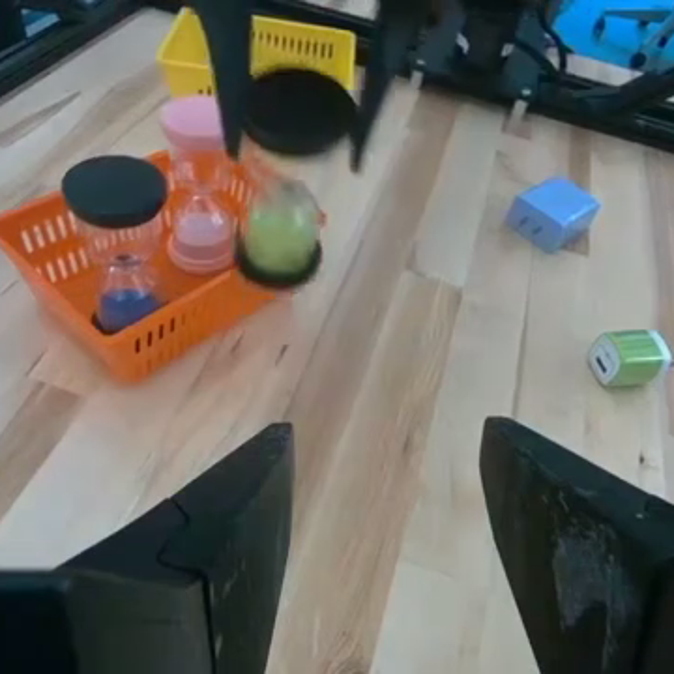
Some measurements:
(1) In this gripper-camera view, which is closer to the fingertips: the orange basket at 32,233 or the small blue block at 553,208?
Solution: orange basket
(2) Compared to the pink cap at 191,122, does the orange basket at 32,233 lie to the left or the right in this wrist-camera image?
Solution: left
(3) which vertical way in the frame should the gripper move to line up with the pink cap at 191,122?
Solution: up
